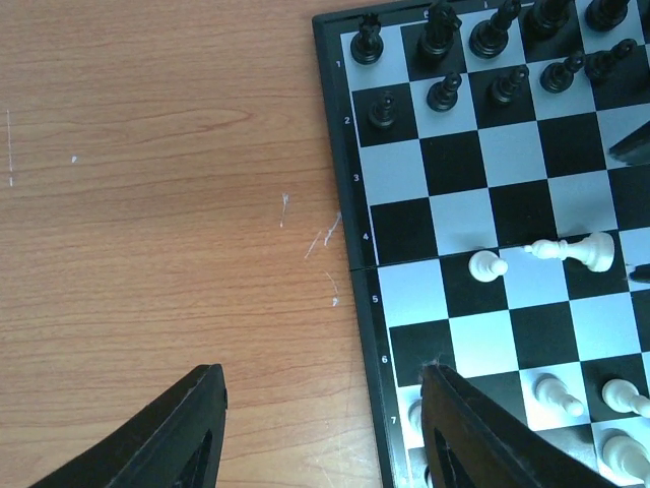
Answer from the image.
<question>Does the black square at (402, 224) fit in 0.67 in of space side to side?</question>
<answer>No.</answer>
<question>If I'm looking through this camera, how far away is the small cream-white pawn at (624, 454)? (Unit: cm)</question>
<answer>Around 19.1 cm.</answer>
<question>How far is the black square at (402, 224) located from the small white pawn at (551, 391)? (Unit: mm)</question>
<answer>Around 111 mm.</answer>
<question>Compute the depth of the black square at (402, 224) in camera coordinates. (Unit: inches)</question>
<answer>Around 8.3 in.</answer>
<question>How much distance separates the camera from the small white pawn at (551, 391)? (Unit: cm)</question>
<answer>Around 19.5 cm.</answer>
